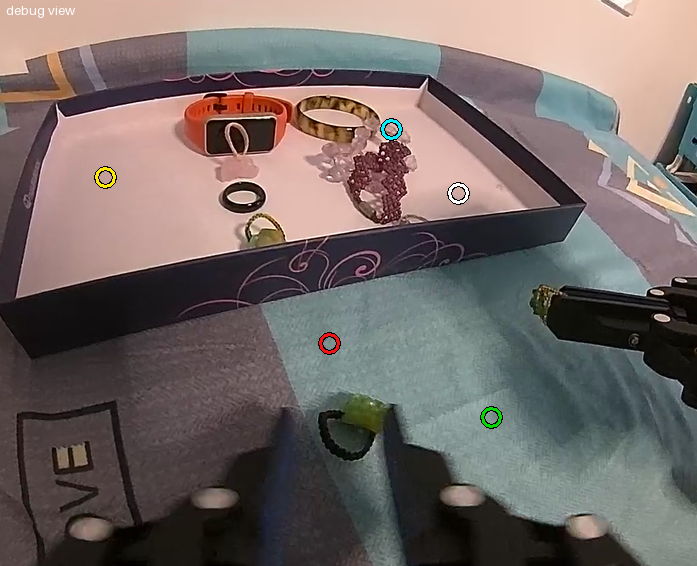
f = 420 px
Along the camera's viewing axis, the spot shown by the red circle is 15.9 centimeters out.
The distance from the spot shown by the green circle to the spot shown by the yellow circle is 22.8 centimeters.
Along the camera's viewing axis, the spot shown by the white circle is 25.1 centimeters out.
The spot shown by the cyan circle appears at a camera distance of 26.4 centimeters.
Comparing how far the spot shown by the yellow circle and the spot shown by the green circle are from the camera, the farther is the spot shown by the yellow circle.
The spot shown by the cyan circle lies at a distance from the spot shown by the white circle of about 6.3 centimeters.
